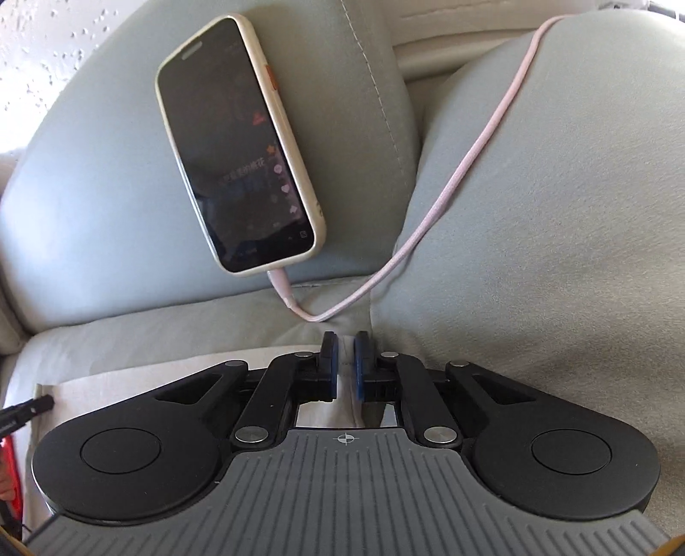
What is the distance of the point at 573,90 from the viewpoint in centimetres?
10.5

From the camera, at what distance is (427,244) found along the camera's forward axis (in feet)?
0.472

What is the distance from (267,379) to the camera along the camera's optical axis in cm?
8.2

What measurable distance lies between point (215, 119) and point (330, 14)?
88 millimetres

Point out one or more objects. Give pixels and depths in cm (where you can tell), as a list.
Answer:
- padded armrest (557, 214): 9.3 cm
- pink cable (462, 171)
- phone (240, 141): 15.5 cm

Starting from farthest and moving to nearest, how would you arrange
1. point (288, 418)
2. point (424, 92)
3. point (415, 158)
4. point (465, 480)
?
point (424, 92) → point (415, 158) → point (288, 418) → point (465, 480)

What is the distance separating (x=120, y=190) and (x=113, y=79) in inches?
3.63

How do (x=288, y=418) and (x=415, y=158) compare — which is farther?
(x=415, y=158)

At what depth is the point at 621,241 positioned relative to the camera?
71 millimetres

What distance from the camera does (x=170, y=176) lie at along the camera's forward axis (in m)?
0.184

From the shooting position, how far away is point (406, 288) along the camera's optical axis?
152mm

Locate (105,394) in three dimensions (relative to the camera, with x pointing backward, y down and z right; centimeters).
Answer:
(-21.2, 11.3, -22.4)

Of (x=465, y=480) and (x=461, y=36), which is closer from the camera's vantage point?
(x=465, y=480)

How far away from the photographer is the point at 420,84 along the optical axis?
217 mm

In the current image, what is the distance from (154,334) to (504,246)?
27.1cm

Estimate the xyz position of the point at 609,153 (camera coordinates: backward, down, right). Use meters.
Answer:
(-0.083, -0.044, 0.097)

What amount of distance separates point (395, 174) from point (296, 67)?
0.269 feet

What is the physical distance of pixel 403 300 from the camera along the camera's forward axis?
15.2 centimetres
